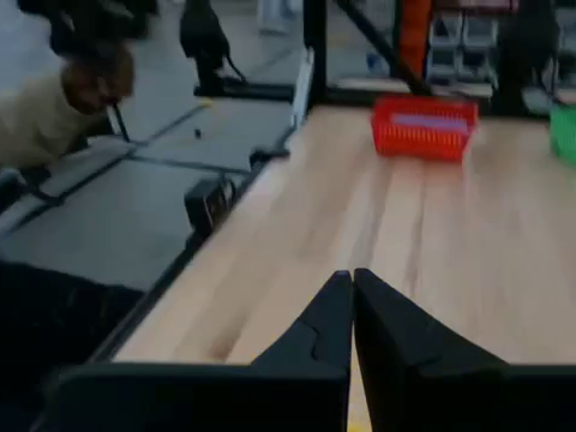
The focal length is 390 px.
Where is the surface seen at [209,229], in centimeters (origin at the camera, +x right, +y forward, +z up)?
(-8.8, 44.4, -1.6)

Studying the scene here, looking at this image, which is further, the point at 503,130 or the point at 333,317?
the point at 503,130

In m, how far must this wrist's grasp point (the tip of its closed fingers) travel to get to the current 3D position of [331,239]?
0.326

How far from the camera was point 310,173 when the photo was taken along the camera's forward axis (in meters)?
0.560

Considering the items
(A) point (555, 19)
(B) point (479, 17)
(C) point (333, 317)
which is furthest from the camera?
(B) point (479, 17)

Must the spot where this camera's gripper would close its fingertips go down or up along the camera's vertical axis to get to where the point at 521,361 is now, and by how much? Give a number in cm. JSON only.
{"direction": "down", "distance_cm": 9.5}

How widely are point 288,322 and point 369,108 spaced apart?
53.8 cm

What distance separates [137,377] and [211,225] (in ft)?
1.358

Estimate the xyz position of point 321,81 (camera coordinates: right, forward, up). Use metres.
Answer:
(0.066, 0.754, 0.264)

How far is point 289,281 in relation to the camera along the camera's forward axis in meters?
0.384

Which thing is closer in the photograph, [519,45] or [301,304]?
[301,304]

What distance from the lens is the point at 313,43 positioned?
715mm

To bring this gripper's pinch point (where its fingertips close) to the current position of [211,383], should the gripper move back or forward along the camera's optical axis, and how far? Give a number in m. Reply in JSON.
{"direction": "back", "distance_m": 0.073}

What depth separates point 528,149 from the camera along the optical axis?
0.584 m

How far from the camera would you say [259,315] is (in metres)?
0.351

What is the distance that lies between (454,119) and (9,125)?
2.020ft

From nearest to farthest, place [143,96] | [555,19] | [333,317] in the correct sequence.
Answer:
1. [333,317]
2. [555,19]
3. [143,96]

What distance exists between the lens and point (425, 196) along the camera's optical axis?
492mm

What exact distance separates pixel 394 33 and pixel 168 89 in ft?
6.970

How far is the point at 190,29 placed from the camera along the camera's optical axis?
0.778 m

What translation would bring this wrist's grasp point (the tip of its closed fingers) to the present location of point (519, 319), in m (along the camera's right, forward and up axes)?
(0.185, 0.216, -0.072)

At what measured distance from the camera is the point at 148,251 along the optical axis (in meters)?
1.764

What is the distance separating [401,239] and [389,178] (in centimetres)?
13.6

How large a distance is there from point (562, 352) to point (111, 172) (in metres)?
2.499

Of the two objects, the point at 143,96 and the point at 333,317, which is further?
the point at 143,96

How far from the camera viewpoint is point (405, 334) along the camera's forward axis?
0.067 metres

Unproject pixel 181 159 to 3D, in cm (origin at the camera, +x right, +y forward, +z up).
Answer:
(-66.5, 248.6, 35.9)
